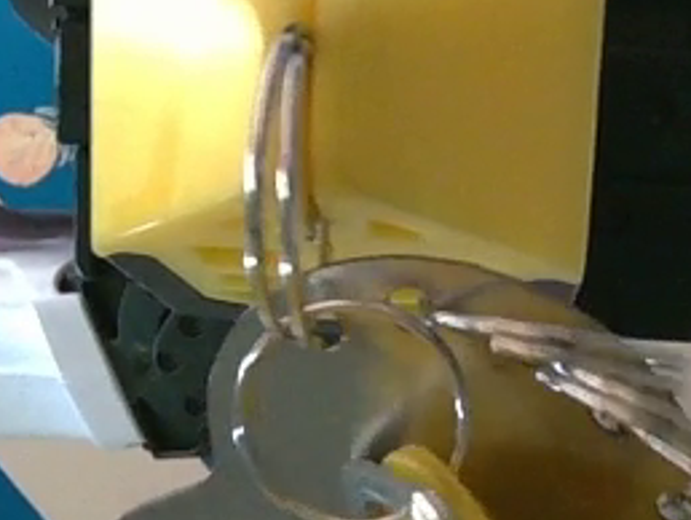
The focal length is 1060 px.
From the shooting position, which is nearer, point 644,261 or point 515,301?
point 515,301

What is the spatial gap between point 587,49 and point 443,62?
0.018 meters

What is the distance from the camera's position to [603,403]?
8.4 cm

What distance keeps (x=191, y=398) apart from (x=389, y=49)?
0.202 metres

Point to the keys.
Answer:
(628, 419)

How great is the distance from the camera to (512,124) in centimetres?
9.0

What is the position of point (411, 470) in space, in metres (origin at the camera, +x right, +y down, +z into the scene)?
(0.005, 0.016, 0.082)

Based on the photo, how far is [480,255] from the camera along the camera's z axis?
9.0cm

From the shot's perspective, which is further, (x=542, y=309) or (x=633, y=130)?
(x=633, y=130)

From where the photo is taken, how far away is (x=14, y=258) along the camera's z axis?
0.305m

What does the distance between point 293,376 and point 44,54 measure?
71.7cm

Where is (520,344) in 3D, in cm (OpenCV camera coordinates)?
(1.4, 0.7, 8.6)

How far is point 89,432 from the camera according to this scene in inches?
11.78

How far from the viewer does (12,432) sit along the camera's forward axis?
316 mm

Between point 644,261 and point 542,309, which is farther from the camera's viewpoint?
point 644,261

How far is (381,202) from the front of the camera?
82 mm

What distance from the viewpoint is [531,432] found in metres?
0.086

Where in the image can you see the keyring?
(277,164)
